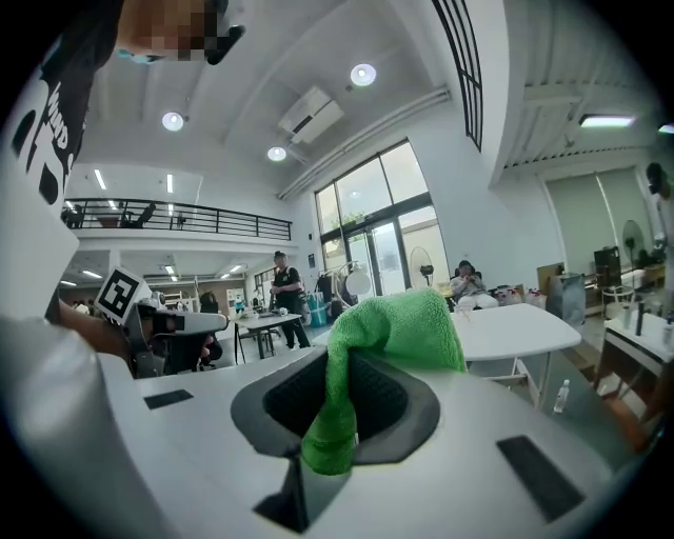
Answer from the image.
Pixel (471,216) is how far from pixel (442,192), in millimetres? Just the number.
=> 787
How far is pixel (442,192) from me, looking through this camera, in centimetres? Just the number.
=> 284
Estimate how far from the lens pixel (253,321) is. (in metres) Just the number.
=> 1.77
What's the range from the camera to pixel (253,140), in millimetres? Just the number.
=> 3902
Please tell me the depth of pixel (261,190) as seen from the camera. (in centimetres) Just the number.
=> 509
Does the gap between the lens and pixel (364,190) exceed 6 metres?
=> no
